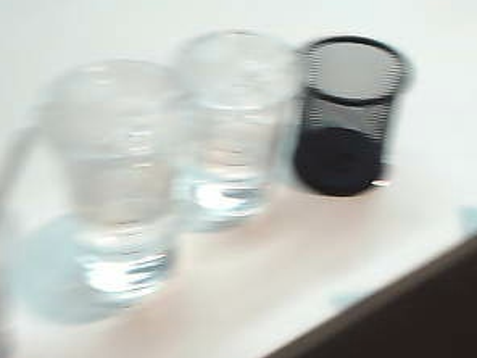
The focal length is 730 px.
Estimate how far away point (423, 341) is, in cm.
133.6
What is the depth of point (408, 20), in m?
0.804
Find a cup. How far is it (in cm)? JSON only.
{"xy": [239, 76], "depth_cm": 50.6}
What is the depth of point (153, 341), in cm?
48.7
